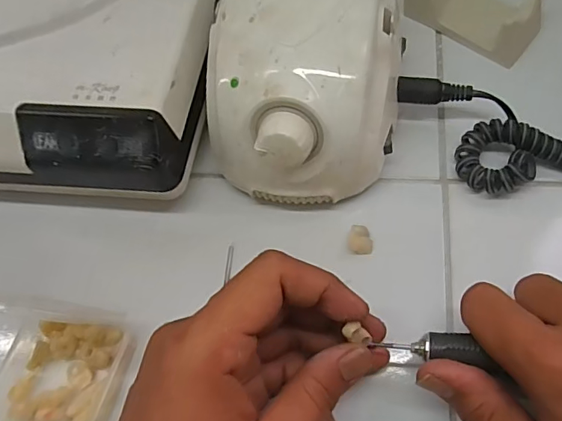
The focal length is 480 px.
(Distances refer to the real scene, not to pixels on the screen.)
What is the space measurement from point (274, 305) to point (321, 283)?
0.022m

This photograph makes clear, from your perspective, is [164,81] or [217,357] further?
[164,81]

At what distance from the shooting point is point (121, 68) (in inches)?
10.69

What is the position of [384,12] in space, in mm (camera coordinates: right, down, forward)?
(59, -111, 261)

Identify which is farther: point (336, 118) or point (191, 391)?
point (336, 118)

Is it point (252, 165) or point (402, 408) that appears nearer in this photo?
point (402, 408)

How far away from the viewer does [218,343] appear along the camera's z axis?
7.37 inches

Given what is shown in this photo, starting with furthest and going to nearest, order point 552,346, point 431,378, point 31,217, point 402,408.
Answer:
point 31,217 → point 402,408 → point 431,378 → point 552,346

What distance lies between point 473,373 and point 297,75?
164 millimetres

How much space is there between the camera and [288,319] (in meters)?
0.231

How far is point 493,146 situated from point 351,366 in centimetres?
17.2

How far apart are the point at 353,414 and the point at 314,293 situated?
3.19 inches

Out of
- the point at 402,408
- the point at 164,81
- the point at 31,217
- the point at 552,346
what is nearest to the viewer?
the point at 552,346

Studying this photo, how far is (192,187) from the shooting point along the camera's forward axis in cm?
30.7

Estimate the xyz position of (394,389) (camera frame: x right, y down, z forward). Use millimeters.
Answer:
(59, 92, 241)

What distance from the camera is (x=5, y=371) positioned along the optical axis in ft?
0.871

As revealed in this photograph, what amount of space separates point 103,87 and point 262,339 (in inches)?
6.04

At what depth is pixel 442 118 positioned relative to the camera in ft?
1.001

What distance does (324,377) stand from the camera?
0.212m

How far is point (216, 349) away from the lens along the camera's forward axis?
0.187m

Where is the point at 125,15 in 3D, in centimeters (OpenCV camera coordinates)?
(-8.5, -11.1, 28.9)

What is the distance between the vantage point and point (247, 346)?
0.196 metres

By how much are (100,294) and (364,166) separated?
18.7cm
